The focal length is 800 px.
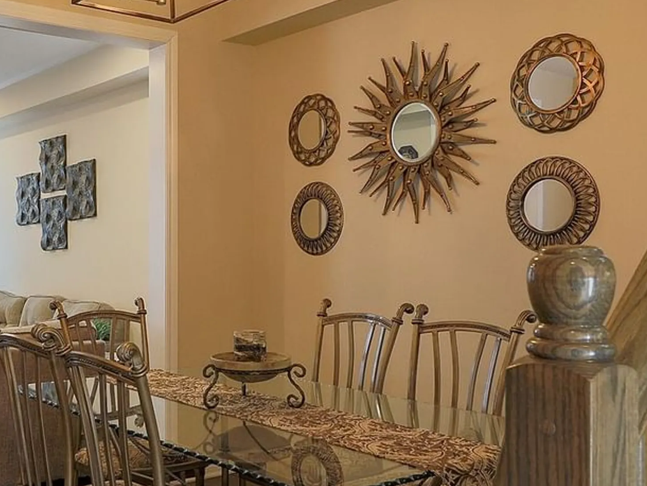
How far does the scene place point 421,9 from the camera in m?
4.06

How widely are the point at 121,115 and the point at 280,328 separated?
2317 millimetres

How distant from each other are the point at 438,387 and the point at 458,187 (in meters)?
1.17

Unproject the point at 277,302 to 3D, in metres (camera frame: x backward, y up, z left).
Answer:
(-4.69, -0.35, 0.29)

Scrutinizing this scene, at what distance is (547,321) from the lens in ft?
2.43

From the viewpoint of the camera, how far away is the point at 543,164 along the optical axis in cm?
364

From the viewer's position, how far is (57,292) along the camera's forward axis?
6.60 m

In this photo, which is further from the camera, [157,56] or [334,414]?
[157,56]

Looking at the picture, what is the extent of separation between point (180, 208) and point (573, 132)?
6.39 ft

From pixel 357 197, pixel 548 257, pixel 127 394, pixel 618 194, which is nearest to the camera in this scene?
pixel 548 257

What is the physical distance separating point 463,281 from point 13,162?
500 cm

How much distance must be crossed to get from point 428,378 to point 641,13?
67.3 inches

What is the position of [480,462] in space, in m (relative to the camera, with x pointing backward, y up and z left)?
(-2.10, -0.54, -0.36)

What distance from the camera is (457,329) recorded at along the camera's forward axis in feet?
9.95

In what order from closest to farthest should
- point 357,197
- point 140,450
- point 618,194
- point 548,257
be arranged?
1. point 548,257
2. point 140,450
3. point 618,194
4. point 357,197

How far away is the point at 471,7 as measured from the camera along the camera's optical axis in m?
3.87

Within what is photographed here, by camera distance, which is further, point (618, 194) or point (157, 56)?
point (157, 56)

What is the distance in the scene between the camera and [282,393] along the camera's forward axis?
288 cm

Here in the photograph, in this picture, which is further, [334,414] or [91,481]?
[334,414]

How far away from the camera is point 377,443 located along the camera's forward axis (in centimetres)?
225

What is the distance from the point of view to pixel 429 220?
3994mm

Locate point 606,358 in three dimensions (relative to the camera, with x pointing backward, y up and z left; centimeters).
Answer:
(-73, -10, -22)

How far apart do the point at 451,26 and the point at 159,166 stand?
163 centimetres
